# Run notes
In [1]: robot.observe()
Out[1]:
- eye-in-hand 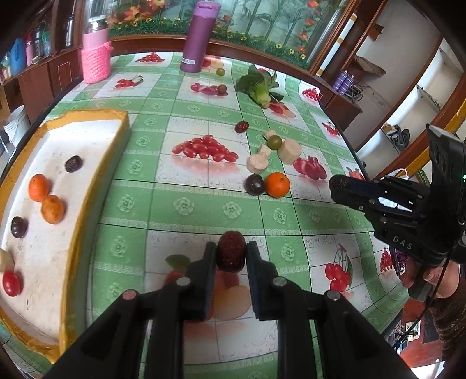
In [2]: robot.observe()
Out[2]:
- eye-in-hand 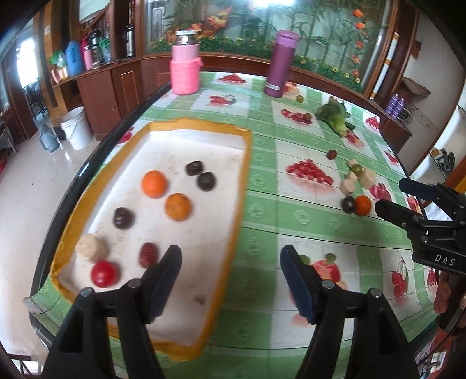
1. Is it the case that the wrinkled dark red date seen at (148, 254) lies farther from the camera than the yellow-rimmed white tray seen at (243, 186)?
No.
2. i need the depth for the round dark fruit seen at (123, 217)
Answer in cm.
18.0
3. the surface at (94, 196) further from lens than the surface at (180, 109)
No.
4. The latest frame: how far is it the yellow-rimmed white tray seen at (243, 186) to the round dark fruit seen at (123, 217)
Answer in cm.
14.3
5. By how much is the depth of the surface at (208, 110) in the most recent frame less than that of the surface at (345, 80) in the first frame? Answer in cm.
60.1
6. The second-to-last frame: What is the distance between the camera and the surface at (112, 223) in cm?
15.8
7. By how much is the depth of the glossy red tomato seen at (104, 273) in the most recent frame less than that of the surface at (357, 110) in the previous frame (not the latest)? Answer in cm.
102.1
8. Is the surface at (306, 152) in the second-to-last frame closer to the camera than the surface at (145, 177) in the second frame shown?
No.
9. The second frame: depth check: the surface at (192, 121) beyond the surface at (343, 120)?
No.
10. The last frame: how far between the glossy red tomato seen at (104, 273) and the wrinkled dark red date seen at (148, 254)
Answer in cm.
5.4
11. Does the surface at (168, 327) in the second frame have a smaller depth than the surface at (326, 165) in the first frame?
Yes.
